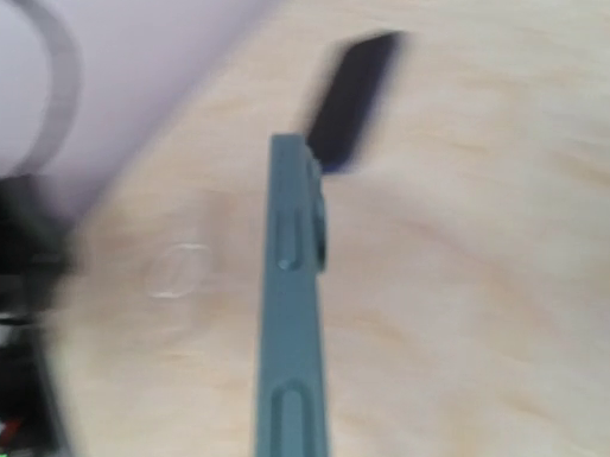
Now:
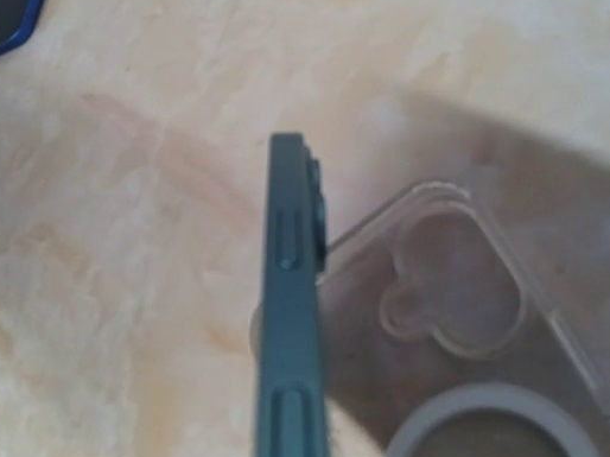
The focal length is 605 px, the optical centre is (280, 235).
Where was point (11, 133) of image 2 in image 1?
[335, 237]
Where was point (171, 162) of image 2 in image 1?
[486, 283]
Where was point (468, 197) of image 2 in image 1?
out of view
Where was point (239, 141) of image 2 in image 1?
[541, 277]
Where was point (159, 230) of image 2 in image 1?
[476, 328]
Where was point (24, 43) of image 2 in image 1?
[344, 170]
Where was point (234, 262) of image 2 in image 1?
[534, 355]
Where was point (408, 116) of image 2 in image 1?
out of view
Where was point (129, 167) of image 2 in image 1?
[451, 281]
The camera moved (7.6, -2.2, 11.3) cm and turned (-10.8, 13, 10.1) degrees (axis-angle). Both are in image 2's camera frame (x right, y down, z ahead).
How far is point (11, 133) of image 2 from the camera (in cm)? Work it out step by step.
Same point in image 1: (335, 237)
Lens distortion: too large to triangulate
Depth by eye ≈ 29.7 cm
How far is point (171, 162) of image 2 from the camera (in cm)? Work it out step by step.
Same point in image 1: (486, 283)
Lens distortion: too large to triangulate
Depth by eye ≈ 22.4 cm
